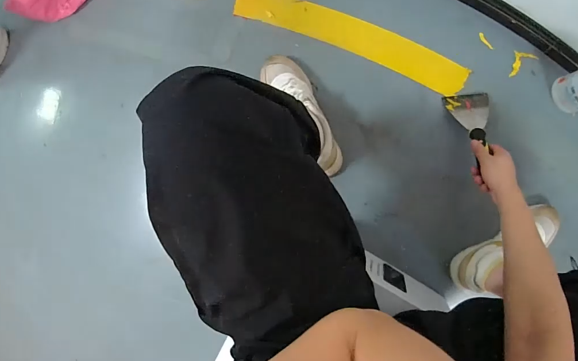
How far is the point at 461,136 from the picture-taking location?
2.062 ft

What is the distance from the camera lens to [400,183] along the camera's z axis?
66.1 centimetres

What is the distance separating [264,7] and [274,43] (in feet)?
0.34

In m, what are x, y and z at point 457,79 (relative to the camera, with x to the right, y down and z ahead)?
(0.331, -0.209, 0.622)

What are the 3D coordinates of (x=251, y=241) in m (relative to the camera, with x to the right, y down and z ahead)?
(-0.029, 0.047, 0.269)

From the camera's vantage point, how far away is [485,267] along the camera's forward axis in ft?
1.81

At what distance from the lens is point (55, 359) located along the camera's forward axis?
1034mm

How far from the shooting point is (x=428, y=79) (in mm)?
640

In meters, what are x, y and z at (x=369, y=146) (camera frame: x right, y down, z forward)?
(0.154, -0.069, 0.668)

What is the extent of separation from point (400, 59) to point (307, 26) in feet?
0.66

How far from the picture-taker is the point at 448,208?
0.64 metres

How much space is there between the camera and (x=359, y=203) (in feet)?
2.22

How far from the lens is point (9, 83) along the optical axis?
1.00 m

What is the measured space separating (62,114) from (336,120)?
804mm

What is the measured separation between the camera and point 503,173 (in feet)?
1.50
